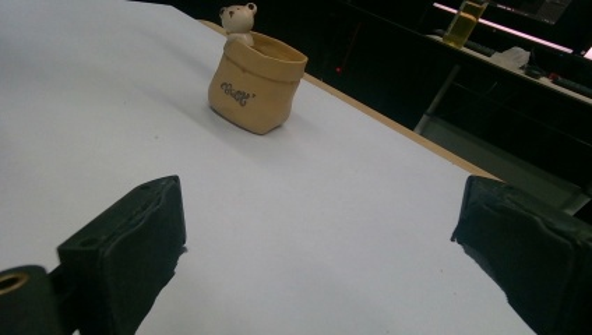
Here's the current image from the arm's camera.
Q1. For moving the tan sack-shaped pot at column 260, row 73 to the small bear, state the direction in the image: up or down.
A1. Up

Q2. Based on the image, is the tan sack-shaped pot at column 260, row 73 less than 120 millimeters across? (yes/no)
A2. Yes

